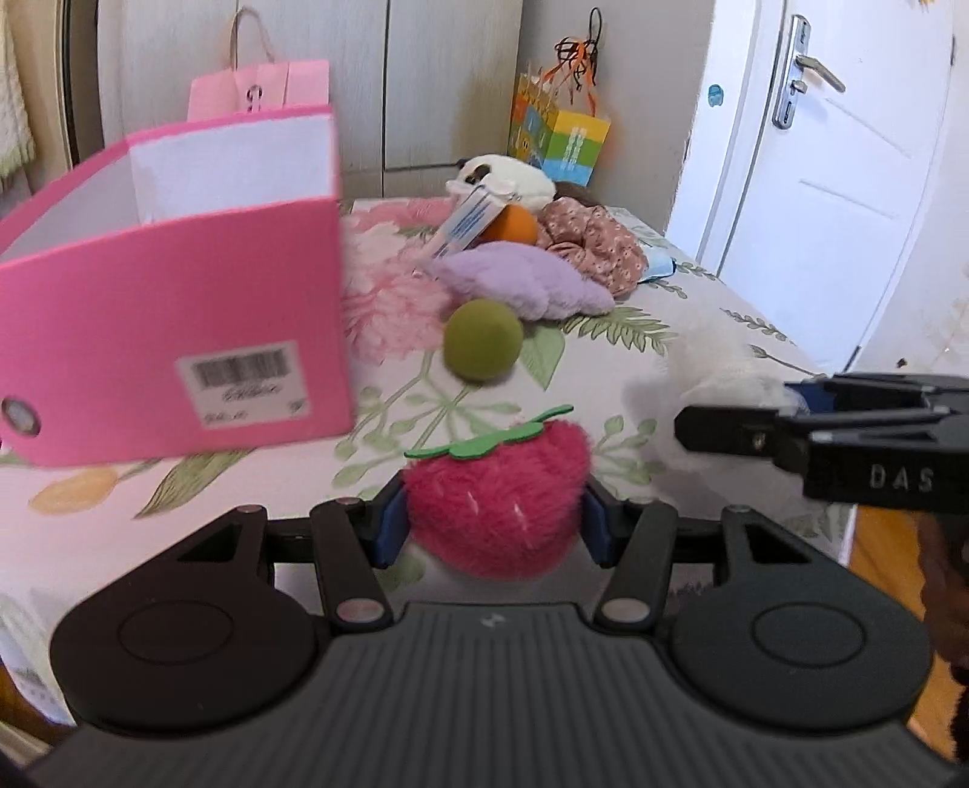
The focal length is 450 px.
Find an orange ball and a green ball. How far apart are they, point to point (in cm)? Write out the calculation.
Orange ball: at (515, 225), depth ≈ 31.0 cm
Green ball: at (483, 340), depth ≈ 21.9 cm
Difference in the image plane ≈ 9.2 cm
Depth difference = 31.0 - 21.9 = 9.1 cm
Straight-line distance = sqrt(difference in the image plane^2 + depth difference^2) = sqrt(9.2^2 + 9.1^2) = 12.9 cm
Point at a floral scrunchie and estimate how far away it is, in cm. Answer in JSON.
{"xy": [591, 246], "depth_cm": 32.4}
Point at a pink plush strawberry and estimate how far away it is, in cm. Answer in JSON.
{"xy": [497, 494], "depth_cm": 12.6}
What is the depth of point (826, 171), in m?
0.64
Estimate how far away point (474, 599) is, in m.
0.14
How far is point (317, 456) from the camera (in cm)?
18.4
